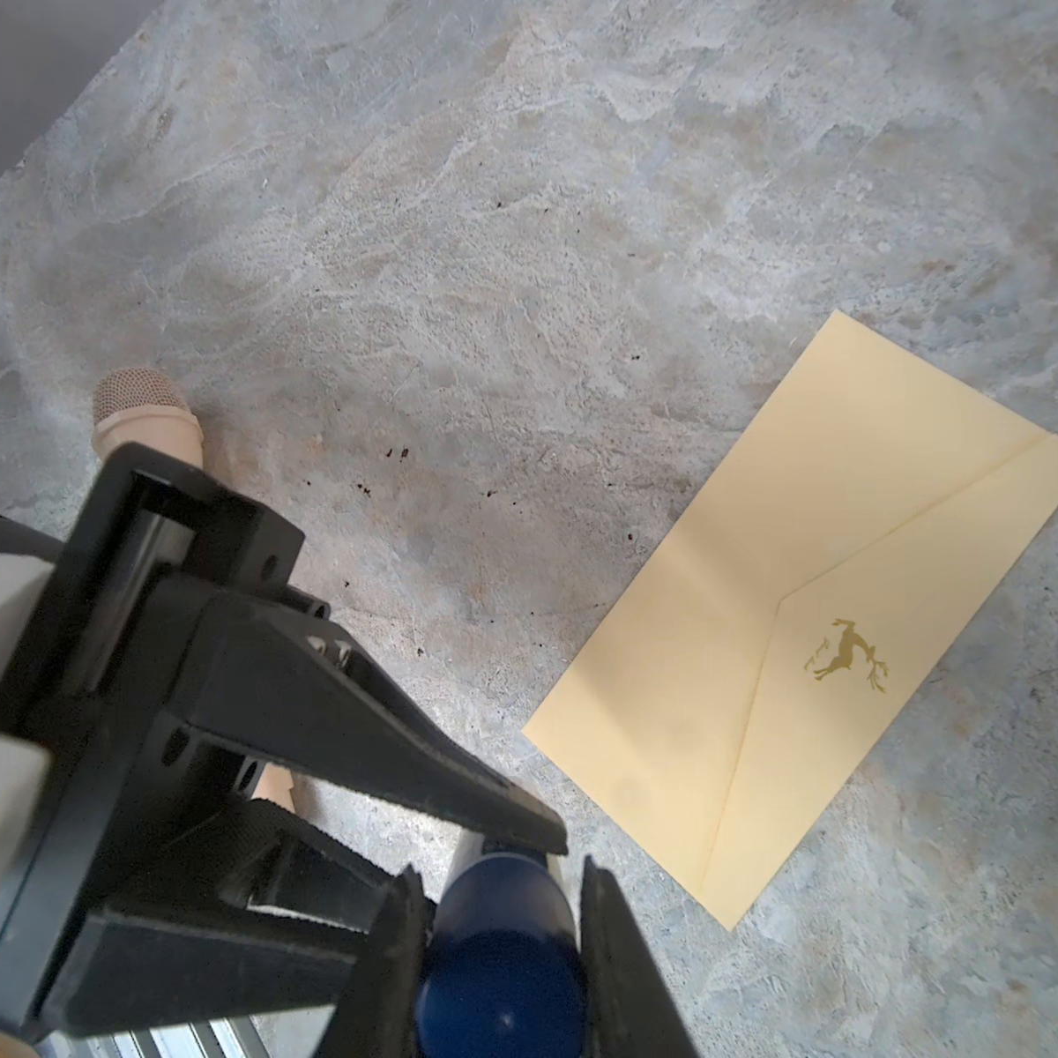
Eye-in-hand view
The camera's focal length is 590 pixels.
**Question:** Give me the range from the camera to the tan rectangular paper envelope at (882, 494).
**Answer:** about 24.1 cm

